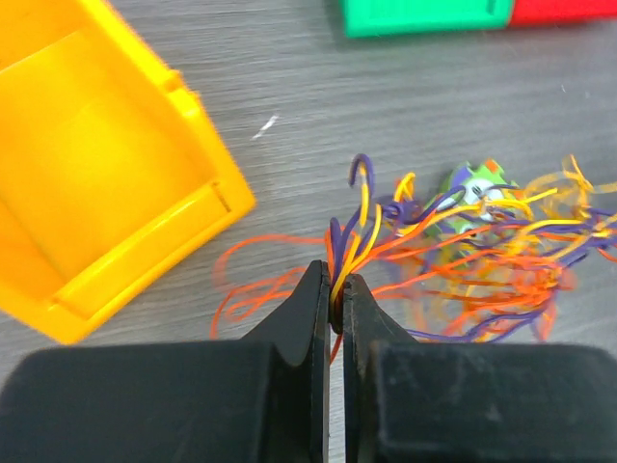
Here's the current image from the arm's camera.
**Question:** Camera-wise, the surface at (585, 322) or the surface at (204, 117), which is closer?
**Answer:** surface at (204, 117)

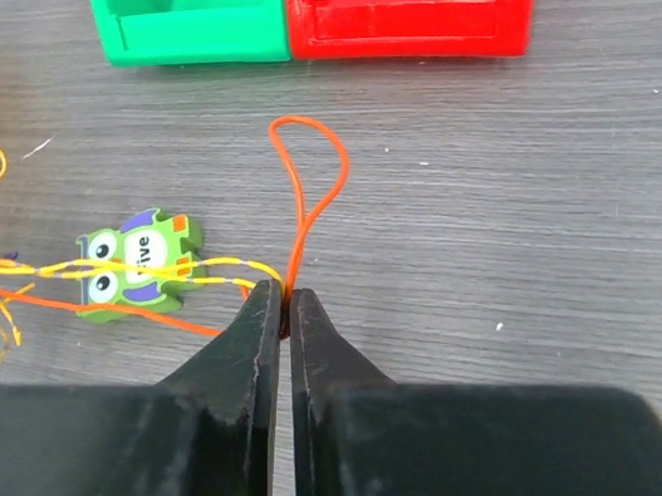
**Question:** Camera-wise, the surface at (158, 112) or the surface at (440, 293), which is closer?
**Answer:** surface at (440, 293)

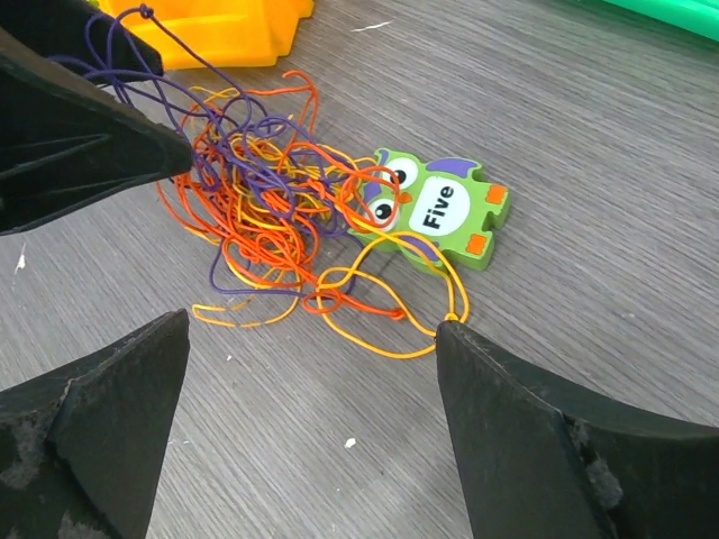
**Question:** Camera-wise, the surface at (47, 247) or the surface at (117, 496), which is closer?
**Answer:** surface at (117, 496)

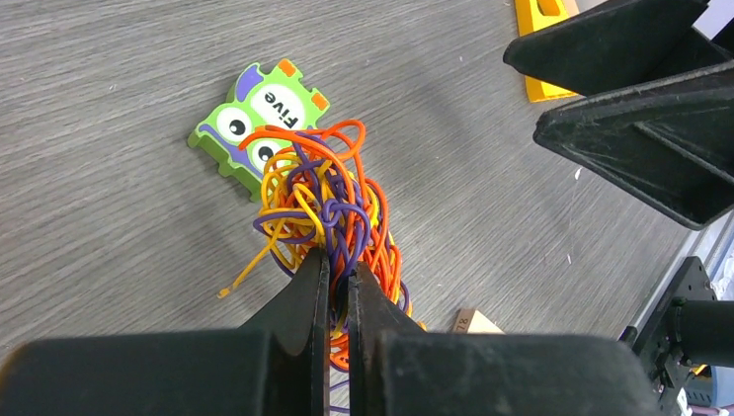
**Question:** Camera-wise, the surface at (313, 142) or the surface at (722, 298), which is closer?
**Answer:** surface at (313, 142)

